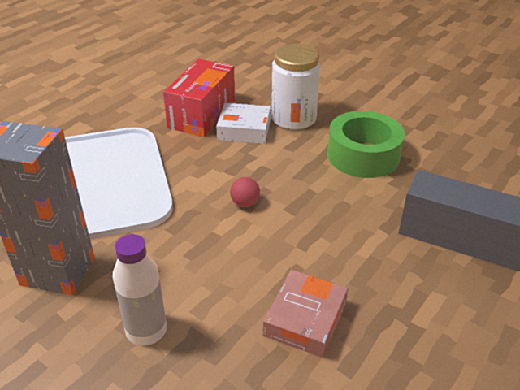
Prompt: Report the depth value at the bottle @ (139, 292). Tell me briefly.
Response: The bottle @ (139, 292) lies at roughly 24.0 inches from the camera.

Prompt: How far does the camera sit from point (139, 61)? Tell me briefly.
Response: From the lens, point (139, 61) is about 46.7 inches away.

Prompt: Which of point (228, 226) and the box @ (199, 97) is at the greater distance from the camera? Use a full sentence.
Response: Comparing how far point (228, 226) and the box @ (199, 97) are from the camera, the farther is the box @ (199, 97).

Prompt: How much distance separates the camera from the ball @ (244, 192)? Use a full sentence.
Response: Looking through the camera, the ball @ (244, 192) is about 32.2 inches away.

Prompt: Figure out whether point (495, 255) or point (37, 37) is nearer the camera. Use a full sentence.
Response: For point (37, 37) versus point (495, 255), closer to the camera is point (495, 255).

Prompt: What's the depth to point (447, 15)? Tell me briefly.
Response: In camera coordinates, point (447, 15) has a depth of 53.6 inches.

